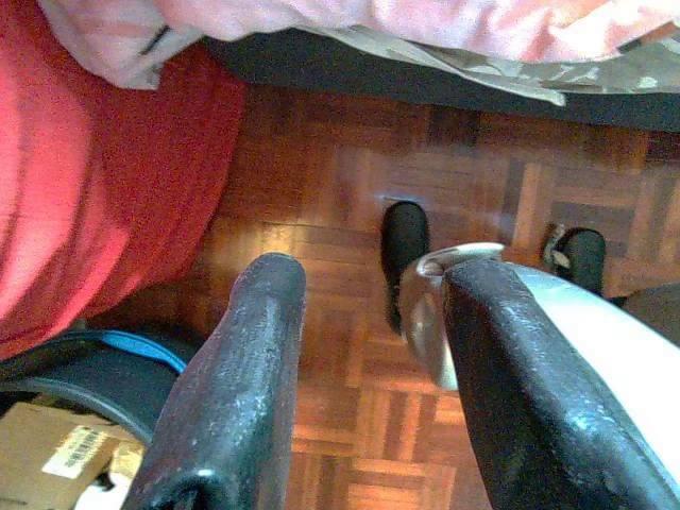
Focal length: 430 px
Estimate the camera's range to the point at (125, 26). Report lengths in centimeters.
29.0
camera distance: the point at (523, 91) less than the point at (369, 226)? Return a boolean.
true
Range to the point at (211, 113)? Report lengths in centimeters.
53.5
Report the point-to-point distance between the point at (16, 71) and the point at (523, 91). Report lengths in centimeters.
39.4
The point at (215, 266) vs the point at (16, 71), which is nearer the lens?
point at (16, 71)
